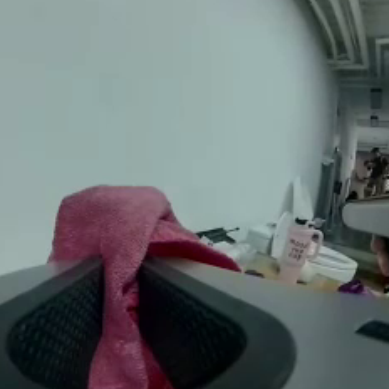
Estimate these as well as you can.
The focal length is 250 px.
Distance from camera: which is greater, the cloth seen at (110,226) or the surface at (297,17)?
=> The surface at (297,17) is farther.
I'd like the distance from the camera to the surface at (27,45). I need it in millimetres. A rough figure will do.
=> The camera is 428 mm from the surface at (27,45).
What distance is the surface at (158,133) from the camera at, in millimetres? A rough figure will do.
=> The camera is 842 mm from the surface at (158,133).
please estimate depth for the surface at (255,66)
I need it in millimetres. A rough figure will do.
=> Approximately 1336 mm.
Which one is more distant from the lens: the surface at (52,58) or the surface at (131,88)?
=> The surface at (131,88), I'd say.
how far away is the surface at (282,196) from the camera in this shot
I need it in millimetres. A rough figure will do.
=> It's roughly 2076 mm from the lens.
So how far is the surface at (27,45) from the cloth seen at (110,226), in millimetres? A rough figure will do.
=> It comes to 581 mm.
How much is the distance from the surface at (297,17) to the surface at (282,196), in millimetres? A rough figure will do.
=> My estimate is 1535 mm.
